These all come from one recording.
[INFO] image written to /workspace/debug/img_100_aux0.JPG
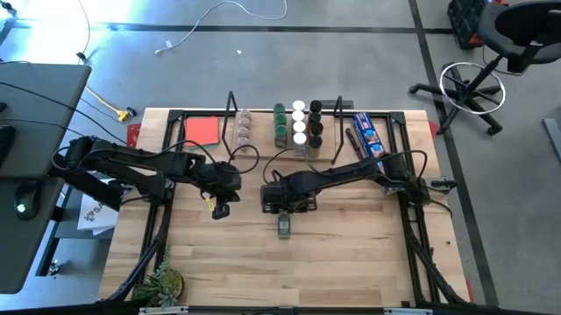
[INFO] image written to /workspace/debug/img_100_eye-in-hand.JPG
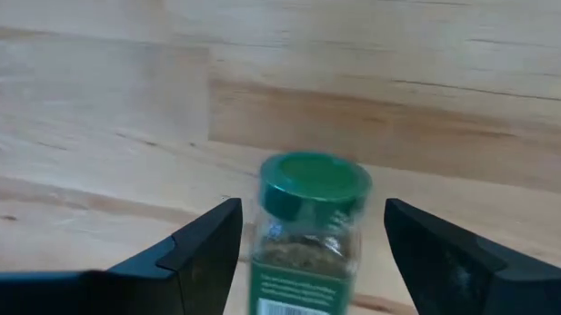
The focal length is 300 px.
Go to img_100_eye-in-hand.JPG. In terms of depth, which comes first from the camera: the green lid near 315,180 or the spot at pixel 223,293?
spot at pixel 223,293

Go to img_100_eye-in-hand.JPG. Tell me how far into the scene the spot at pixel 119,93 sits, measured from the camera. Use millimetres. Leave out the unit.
149

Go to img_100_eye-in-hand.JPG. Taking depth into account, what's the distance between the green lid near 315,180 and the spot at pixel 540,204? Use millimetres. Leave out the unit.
104

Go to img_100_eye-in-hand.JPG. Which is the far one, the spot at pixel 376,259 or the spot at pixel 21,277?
spot at pixel 376,259

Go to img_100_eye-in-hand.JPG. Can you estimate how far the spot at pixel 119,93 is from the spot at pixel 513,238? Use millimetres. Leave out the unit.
204

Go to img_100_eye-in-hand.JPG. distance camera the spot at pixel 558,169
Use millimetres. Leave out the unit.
121

